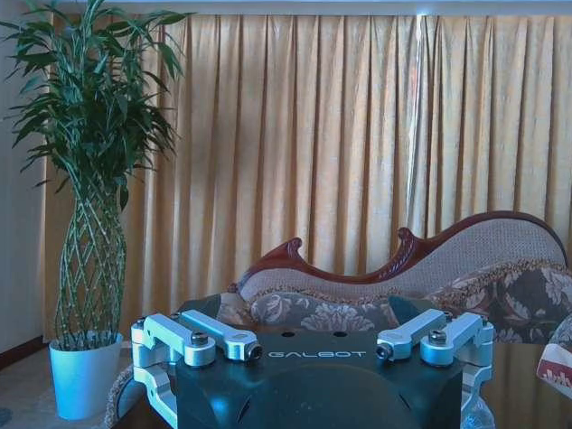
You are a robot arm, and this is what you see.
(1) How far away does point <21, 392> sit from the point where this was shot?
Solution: 1.91 metres.
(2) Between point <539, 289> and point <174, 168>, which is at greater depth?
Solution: Point <174, 168>.
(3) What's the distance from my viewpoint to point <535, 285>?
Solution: 1.49 metres.
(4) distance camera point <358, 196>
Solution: 2.35 metres.
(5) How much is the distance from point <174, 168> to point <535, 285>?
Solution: 2.15 metres.
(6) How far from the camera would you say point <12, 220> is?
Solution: 2.25 metres.
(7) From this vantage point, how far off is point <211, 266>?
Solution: 2.47 metres.
